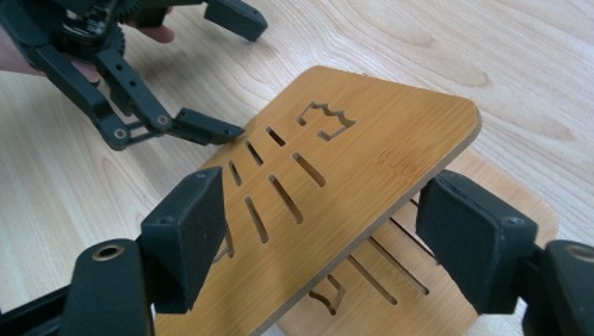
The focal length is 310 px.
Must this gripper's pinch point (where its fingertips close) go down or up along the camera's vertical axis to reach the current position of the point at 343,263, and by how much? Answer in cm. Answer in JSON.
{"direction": "down", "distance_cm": 4.5}

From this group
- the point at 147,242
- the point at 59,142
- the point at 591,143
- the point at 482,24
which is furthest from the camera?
the point at 59,142

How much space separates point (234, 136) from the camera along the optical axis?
0.184 m

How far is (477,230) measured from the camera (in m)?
0.069

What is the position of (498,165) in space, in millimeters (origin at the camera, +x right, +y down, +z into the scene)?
(110, -1, 165)

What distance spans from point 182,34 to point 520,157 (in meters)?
0.256

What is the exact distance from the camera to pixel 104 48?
0.511 feet

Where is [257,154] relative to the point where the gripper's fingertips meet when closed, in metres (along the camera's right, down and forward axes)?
(-0.032, -0.014, 0.066)

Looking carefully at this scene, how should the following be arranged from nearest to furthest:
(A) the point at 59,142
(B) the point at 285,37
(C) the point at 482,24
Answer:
1. (C) the point at 482,24
2. (B) the point at 285,37
3. (A) the point at 59,142

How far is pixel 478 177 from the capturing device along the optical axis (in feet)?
0.525

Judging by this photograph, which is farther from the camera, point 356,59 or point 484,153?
point 356,59

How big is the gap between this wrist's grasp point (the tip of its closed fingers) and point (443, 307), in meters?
0.096

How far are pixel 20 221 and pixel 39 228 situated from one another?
2.3 cm

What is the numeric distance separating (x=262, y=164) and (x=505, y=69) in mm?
152

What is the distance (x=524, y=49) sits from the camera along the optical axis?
0.178 meters

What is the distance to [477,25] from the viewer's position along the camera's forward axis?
18.9 cm

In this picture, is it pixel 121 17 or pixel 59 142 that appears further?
pixel 59 142

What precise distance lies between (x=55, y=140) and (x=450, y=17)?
1.052 feet

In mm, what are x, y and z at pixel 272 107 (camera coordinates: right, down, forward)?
(-15, -39, 197)

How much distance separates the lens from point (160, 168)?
0.222 meters

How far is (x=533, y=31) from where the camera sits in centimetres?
17.9

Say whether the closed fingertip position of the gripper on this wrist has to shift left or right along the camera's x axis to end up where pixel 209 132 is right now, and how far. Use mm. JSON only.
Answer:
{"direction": "left", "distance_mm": 59}

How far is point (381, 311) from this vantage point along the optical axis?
0.154 metres

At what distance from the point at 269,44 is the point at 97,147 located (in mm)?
161

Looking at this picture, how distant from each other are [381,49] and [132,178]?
0.200m

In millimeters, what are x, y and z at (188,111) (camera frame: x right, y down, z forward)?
(-61, -32, 171)

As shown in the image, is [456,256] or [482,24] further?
[482,24]
